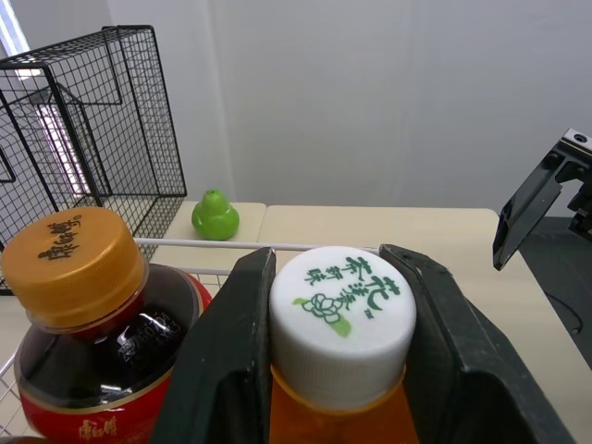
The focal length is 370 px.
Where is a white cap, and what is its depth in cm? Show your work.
Pixel: (342, 305)
Edges: (342, 247), (342, 409)
Apparent size = 409 − 247 = 162 px
Physical size ≈ 3.5 cm
Distance from the camera = focal length × physical size / apparent size = 370 × 3.5 / 162 = 8.0 cm
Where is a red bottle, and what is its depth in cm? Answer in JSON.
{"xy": [112, 314], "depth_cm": 10.0}
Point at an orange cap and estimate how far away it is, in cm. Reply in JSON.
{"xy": [72, 267], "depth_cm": 8.8}
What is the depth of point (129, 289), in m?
0.101
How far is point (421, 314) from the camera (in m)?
0.071
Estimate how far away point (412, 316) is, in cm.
7.2
